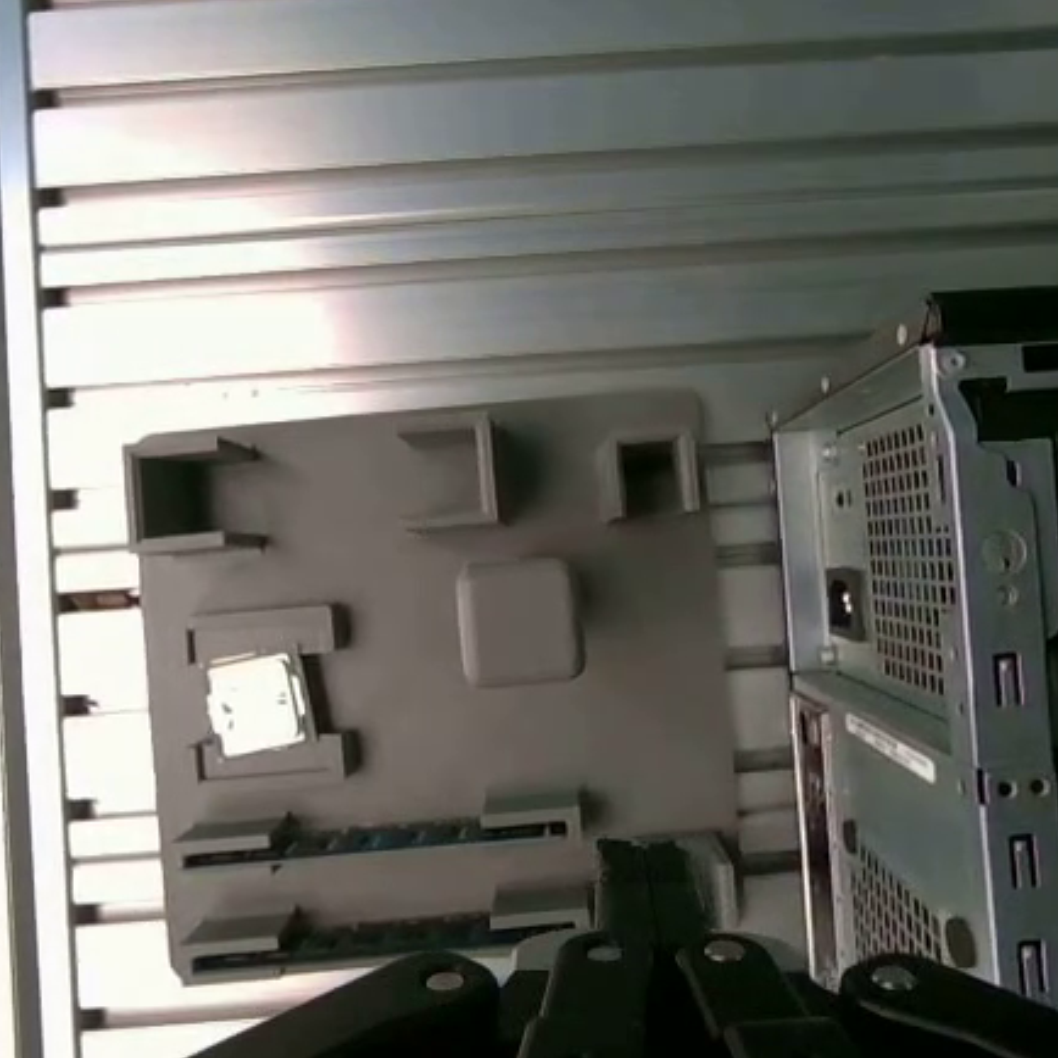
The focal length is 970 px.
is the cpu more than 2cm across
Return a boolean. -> true
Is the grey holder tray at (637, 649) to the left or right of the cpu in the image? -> right
